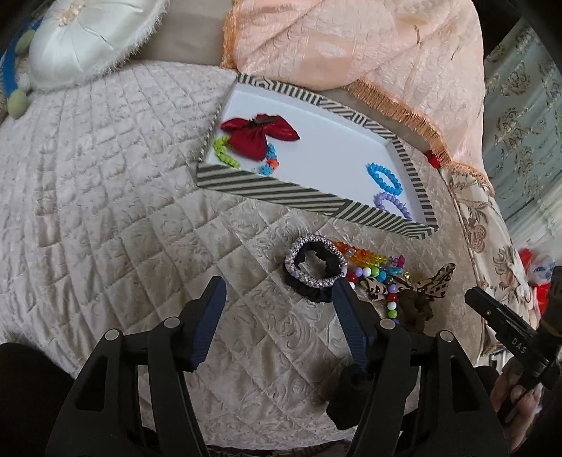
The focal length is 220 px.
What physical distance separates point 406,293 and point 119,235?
27.9cm

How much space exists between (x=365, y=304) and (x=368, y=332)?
19 mm

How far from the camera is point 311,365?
15.3 centimetres

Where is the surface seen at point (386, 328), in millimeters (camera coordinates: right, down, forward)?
(43, 38, 71)

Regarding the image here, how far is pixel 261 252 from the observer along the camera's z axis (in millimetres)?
189

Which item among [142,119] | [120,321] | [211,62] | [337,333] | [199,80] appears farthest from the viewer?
[211,62]

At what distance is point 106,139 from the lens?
0.187 metres

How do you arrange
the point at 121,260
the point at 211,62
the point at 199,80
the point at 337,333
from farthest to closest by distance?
1. the point at 211,62
2. the point at 199,80
3. the point at 337,333
4. the point at 121,260

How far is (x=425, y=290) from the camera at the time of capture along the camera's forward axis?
207mm

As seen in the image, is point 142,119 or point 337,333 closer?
point 337,333

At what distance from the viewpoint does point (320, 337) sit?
0.549ft

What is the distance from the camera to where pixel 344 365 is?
0.160 m

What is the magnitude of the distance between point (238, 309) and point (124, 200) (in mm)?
143

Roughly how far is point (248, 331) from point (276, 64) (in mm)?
464

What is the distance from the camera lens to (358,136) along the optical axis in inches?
14.29

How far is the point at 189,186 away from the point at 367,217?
19.5cm

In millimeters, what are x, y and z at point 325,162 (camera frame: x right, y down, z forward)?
(65, -92, 282)

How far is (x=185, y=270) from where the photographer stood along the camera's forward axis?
15.7cm

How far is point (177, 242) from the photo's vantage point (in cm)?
16.5

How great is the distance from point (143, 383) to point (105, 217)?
14.1cm

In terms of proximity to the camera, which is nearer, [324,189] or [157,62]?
[324,189]

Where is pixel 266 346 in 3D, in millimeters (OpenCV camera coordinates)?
(-9, 89, 150)

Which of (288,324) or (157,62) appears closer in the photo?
(288,324)
